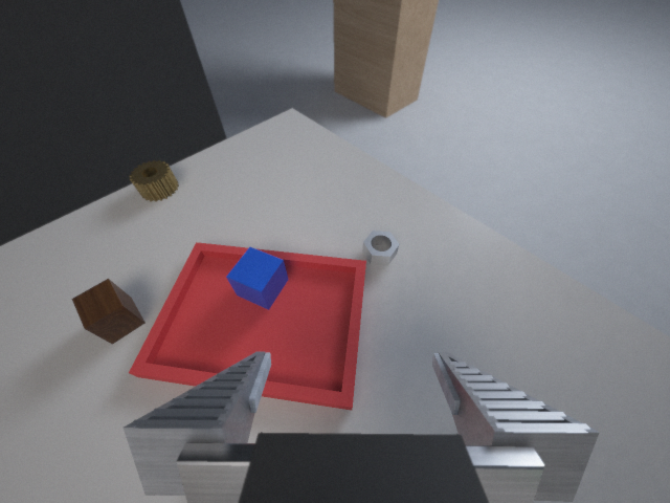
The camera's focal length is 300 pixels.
**How far is the gear seen at (x=155, y=183) from where the picture was taken? Use a full sentence.**
The gear seen at (x=155, y=183) sits 11.2in from the camera.

**From where the camera stands, is the cube seen at (x=259, y=278) or the point at (x=445, y=188) closer? Use a full sentence.**
In the depth comparison of the cube seen at (x=259, y=278) and the point at (x=445, y=188), the closer one is the cube seen at (x=259, y=278).

**Of the two, the tray seen at (x=242, y=327) and the point at (x=410, y=52), which is closest to the camera? Use a full sentence.**
Of the tray seen at (x=242, y=327) and the point at (x=410, y=52), the one in front from the camera's view is the tray seen at (x=242, y=327).

**camera to the block seen at (x=108, y=311) distance pls
Use a full sentence.**
From the look of it, the block seen at (x=108, y=311) is 7.8in from the camera.

**Depth reading at the point at (x=98, y=210)? Use a full sentence.**
The image puts the point at (x=98, y=210) at a depth of 11.5in.

